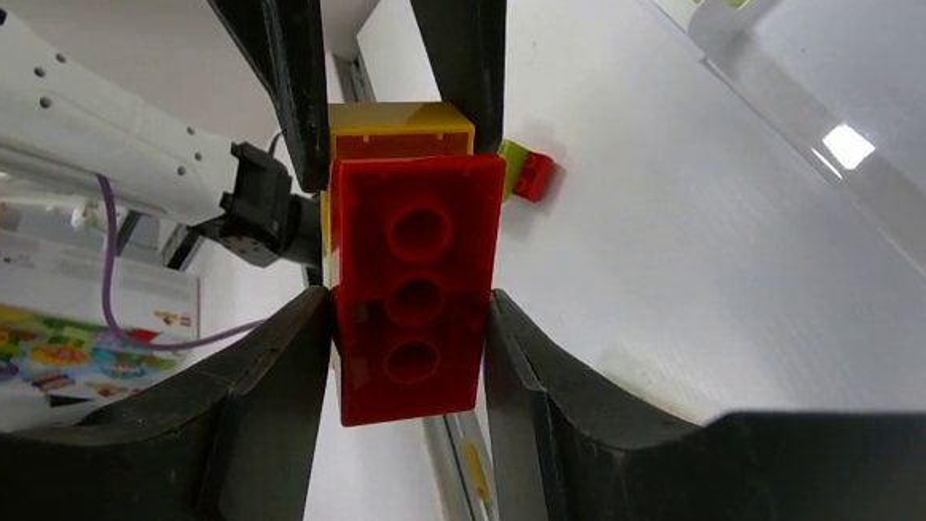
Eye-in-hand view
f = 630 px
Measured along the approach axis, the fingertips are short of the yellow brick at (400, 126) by 0.02 meters.
